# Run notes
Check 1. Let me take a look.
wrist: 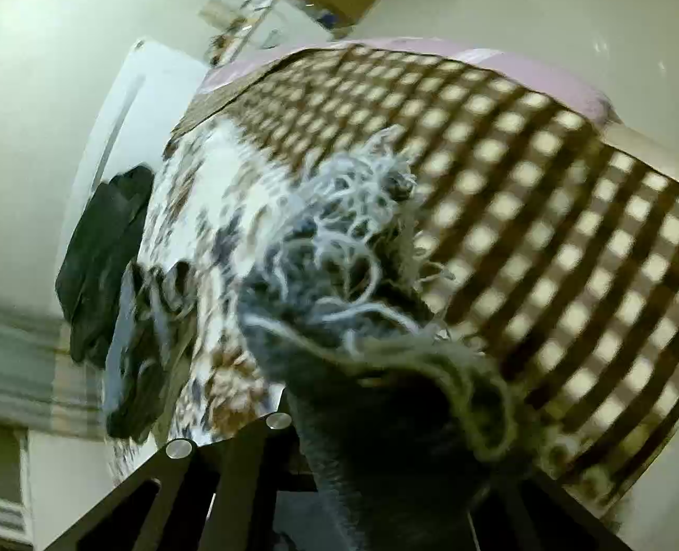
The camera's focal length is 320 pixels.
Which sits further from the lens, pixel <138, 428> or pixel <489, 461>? Comparing how far pixel <489, 461> and pixel <138, 428> are from the camera, the farther is pixel <138, 428>.
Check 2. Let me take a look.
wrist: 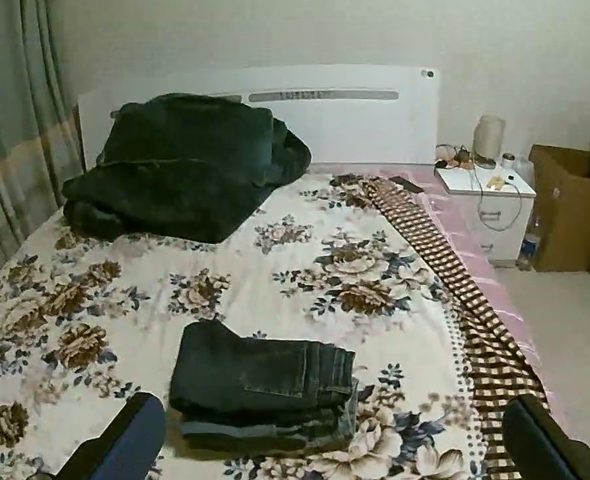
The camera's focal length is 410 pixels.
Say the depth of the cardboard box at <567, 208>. In this image, the depth of the cardboard box at <567, 208> is roughly 162 centimetres.
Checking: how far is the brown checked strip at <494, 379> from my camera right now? The photo places the brown checked strip at <494, 379> at a depth of 76 centimetres.
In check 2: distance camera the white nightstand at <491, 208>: The camera sees the white nightstand at <491, 208> at a depth of 168 centimetres.
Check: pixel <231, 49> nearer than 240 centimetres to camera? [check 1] Yes
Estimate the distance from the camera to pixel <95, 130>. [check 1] Looking through the camera, pixel <95, 130> is about 146 centimetres away.
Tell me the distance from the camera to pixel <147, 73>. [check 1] Measured from the camera, pixel <147, 73> is 143 centimetres away.
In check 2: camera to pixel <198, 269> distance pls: The distance from the camera to pixel <198, 269> comes out to 119 centimetres.
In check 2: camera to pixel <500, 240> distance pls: The range from the camera to pixel <500, 240> is 176 centimetres.
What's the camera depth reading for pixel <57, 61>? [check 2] The estimated depth of pixel <57, 61> from the camera is 165 centimetres.
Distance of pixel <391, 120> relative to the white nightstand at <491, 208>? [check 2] The segment joining the white nightstand at <491, 208> and pixel <391, 120> has a length of 61 centimetres.
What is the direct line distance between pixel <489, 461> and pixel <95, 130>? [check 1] Taking depth into account, pixel <489, 461> and pixel <95, 130> are 232 centimetres apart.
